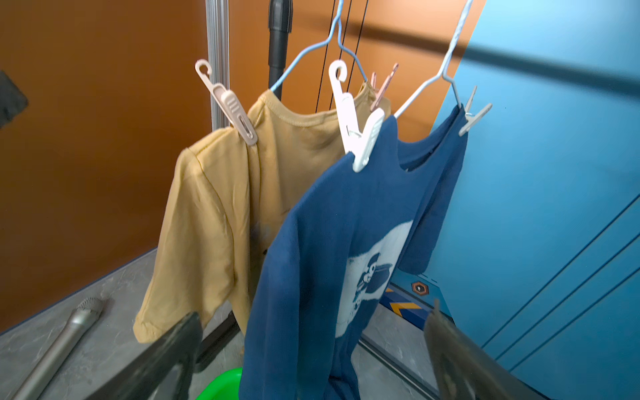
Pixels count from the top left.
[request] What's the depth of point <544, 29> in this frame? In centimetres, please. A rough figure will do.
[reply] ~35 centimetres
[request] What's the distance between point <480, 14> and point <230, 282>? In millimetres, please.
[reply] ~552 millimetres
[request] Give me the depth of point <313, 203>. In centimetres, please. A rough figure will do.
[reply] ~16 centimetres
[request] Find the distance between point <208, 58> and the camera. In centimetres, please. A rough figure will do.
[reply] ~65 centimetres
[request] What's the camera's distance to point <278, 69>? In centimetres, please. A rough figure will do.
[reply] ~33 centimetres
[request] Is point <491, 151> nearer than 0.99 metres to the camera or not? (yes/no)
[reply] yes
